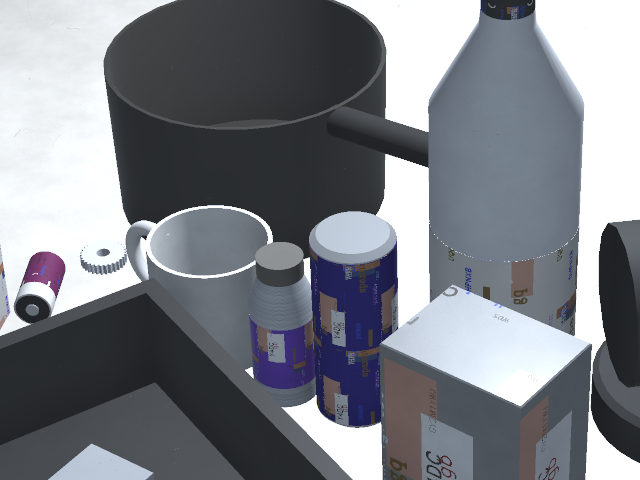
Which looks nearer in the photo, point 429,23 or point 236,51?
point 236,51

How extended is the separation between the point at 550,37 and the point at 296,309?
1.674 ft

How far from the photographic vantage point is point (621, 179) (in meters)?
1.530

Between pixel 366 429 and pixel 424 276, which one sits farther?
pixel 424 276

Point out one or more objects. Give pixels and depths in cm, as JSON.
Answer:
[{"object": "gear", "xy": [103, 257], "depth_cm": 145.9}, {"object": "bottle", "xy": [507, 169], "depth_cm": 114.9}]

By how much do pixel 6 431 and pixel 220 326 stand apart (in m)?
0.151

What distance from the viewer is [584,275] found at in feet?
4.705

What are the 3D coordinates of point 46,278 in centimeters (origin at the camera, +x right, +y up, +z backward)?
(-18.6, -2.6, -141.2)

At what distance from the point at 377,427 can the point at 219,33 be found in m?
0.391

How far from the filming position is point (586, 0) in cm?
175.7

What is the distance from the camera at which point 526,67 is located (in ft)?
3.729

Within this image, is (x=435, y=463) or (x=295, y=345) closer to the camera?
(x=435, y=463)

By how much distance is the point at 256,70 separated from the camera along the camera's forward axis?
5.206 feet

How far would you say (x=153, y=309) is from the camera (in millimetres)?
1307

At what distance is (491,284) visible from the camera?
1.195 meters

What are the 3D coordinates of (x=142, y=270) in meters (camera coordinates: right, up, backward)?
(-0.120, -0.021, -1.408)

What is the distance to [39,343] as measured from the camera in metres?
1.281

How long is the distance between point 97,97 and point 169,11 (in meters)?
0.145
